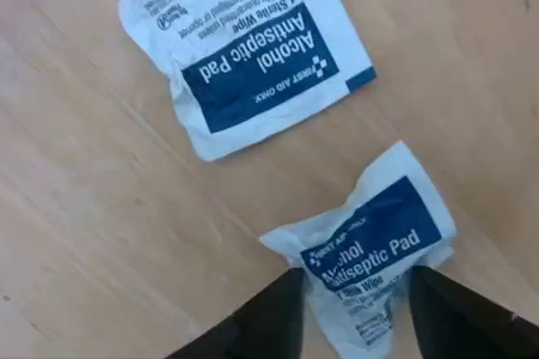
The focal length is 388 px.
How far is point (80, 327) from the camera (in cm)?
11.1
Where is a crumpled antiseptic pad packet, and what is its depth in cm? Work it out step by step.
Position in the image: (367, 251)
Edges: (311, 305), (448, 210)
Apparent size = √((448 - 311)² + (305 - 210)²) = 167 px
Real size ≈ 4.2 cm
Depth = focal length × real size / apparent size = 388 × 4.2 / 167 = 9.8 cm
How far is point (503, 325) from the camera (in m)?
0.07
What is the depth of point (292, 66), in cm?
9.2
